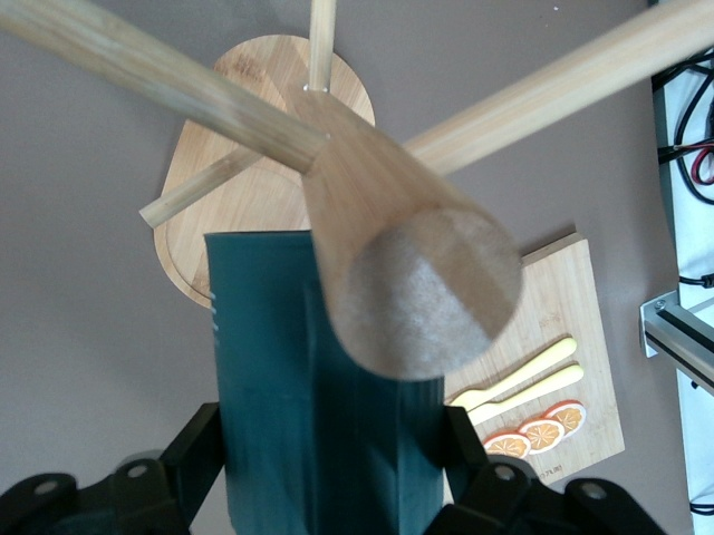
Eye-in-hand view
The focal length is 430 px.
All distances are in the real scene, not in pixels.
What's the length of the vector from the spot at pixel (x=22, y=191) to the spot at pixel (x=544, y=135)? 40 cm
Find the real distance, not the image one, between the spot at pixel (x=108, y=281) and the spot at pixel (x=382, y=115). 25 cm
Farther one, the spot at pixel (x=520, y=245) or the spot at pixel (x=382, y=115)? The spot at pixel (x=520, y=245)
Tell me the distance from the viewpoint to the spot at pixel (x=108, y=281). 34 cm
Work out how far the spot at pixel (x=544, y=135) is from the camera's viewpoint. 35 cm
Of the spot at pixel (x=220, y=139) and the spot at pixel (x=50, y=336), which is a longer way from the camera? The spot at pixel (x=50, y=336)
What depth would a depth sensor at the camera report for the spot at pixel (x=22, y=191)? 30 cm
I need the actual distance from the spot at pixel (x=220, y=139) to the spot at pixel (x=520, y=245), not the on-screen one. 27 cm
